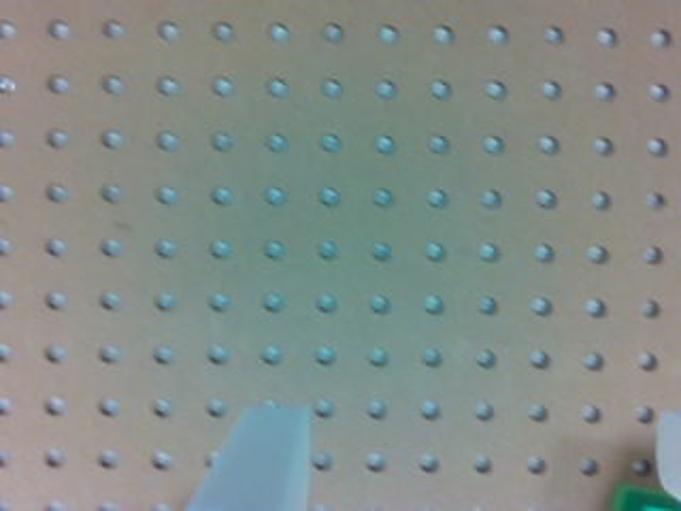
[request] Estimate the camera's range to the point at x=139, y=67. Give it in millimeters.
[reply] 298 millimeters.
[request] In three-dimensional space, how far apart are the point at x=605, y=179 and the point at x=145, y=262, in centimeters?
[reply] 21.5 centimeters.
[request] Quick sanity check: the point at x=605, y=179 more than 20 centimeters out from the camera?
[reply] Yes.
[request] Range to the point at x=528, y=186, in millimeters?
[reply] 302 millimeters.
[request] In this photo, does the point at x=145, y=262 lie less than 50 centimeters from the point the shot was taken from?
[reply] Yes.
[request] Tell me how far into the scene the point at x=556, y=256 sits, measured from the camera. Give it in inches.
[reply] 12.0 inches.
